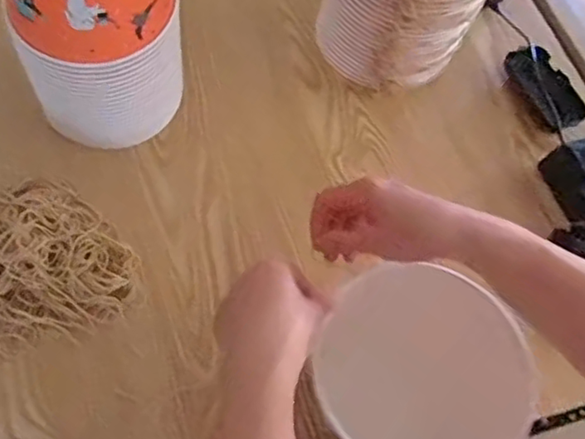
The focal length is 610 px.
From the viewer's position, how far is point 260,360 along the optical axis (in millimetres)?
612

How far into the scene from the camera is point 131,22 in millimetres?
497

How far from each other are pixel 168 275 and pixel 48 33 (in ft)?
0.852

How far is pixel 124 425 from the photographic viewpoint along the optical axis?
1.854 feet

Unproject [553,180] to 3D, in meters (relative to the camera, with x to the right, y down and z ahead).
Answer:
(0.285, -0.045, 0.717)

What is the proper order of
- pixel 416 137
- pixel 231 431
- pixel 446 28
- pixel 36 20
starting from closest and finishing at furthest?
pixel 36 20, pixel 231 431, pixel 446 28, pixel 416 137

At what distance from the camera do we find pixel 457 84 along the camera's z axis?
738mm

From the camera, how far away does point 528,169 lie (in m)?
0.727

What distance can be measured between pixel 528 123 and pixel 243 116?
0.327 meters

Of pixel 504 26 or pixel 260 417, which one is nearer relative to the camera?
pixel 260 417

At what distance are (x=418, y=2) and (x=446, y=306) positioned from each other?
0.303m

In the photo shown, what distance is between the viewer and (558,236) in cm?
68.3

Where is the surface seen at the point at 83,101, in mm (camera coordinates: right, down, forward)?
(-223, -126, 625)

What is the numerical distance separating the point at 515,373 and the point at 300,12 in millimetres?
461

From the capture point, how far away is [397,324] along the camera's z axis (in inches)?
25.84

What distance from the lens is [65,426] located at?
1.807 ft

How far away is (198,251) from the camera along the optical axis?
0.626 m

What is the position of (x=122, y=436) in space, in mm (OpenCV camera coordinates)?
(-158, 201, 562)

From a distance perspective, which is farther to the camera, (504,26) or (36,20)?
(504,26)

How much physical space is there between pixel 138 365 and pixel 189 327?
2.40 inches

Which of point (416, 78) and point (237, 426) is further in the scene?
point (416, 78)

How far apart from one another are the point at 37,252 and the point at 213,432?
238mm

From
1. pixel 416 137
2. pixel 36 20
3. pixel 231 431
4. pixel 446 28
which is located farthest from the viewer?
pixel 416 137
